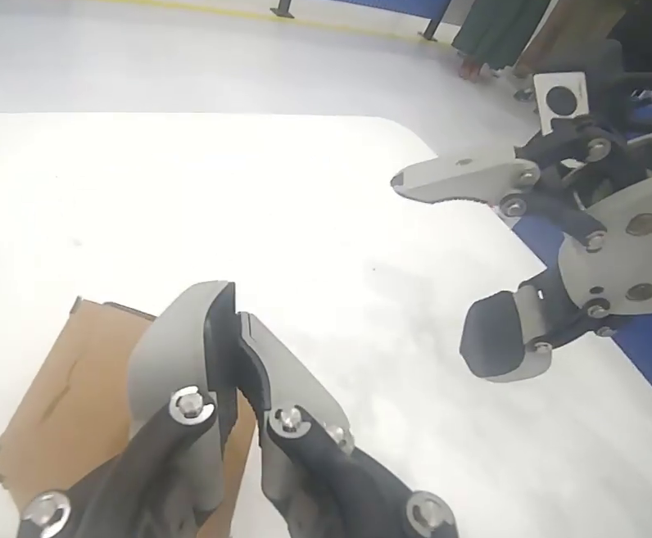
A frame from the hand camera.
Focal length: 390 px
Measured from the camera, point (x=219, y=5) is 2.655 meters away.
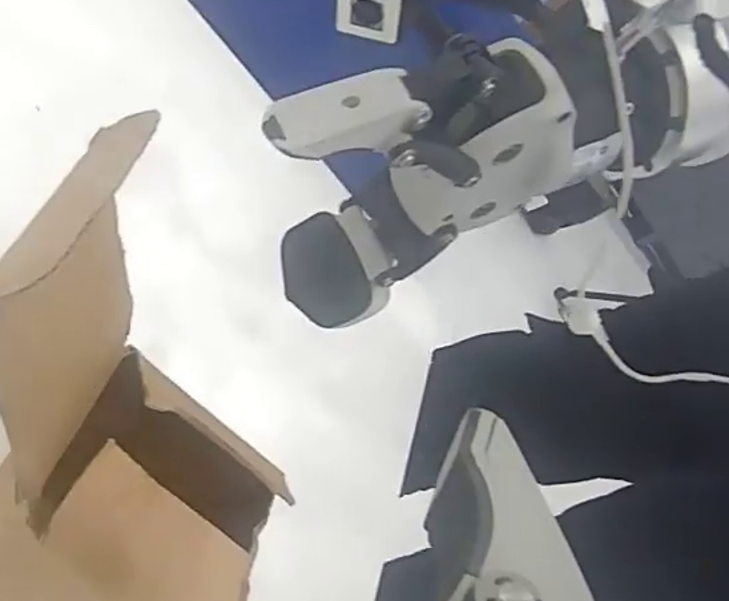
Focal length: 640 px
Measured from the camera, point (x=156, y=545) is 0.171 meters away.
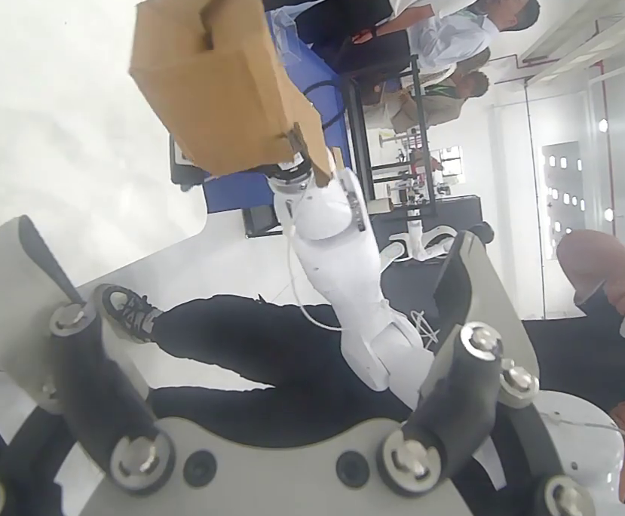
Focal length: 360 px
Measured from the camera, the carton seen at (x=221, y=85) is 0.195 meters away.
